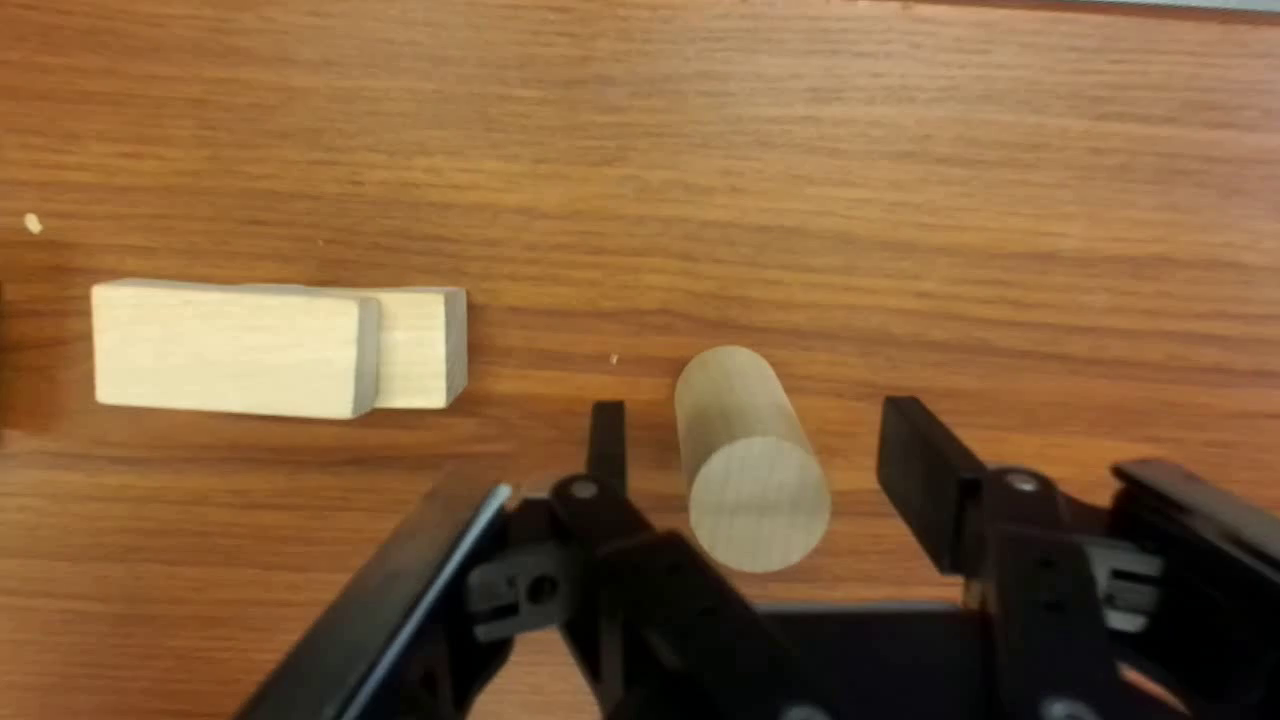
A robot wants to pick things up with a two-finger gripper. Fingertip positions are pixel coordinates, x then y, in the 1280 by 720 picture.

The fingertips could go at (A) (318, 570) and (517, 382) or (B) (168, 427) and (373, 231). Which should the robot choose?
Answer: B

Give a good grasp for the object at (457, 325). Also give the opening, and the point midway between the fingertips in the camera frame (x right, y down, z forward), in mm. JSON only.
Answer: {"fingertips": [[316, 240], [318, 425]], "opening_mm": 50, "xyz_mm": [-87, -8, 198]}

